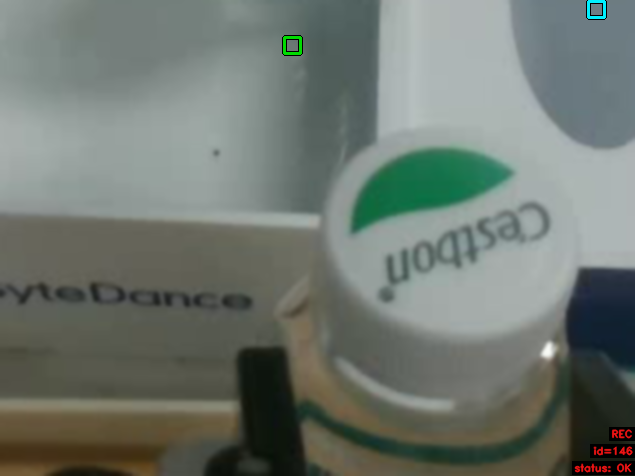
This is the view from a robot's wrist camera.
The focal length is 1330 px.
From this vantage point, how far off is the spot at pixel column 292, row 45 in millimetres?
433 mm
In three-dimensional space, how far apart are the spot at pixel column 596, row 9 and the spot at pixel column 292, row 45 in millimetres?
113 mm
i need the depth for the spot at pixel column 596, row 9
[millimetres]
353 mm
